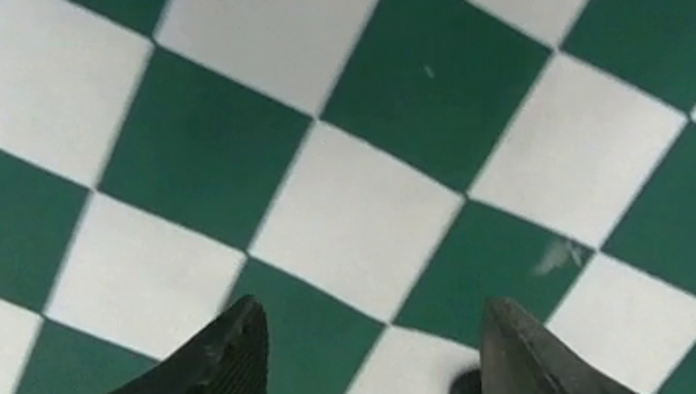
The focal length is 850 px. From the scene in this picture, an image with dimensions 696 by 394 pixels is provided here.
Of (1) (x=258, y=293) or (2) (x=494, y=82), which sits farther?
(1) (x=258, y=293)

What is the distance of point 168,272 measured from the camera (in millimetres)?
198

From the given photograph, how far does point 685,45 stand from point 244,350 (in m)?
0.12

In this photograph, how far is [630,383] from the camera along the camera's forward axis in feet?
0.70

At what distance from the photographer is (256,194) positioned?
190 mm

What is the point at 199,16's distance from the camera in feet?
0.57

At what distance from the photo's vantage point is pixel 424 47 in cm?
17.6

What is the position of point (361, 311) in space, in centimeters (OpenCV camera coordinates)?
(0.4, 2.7, 20.2)

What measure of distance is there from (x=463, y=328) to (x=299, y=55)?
0.08 metres

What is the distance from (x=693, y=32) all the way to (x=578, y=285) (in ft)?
0.21

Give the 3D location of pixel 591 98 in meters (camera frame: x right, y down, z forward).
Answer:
(0.053, -0.021, 0.180)

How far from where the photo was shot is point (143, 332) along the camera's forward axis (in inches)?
8.07

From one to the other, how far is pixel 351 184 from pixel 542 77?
0.156 ft

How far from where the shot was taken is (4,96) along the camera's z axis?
180 mm

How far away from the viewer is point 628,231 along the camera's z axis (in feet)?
0.64

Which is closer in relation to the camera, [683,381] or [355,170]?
[355,170]

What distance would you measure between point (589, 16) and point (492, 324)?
7.5cm

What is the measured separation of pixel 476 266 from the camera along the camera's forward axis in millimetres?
197

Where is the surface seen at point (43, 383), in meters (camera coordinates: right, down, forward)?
(-0.075, 0.046, 0.211)

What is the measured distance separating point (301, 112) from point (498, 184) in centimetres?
4.7

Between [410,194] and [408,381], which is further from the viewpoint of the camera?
[408,381]
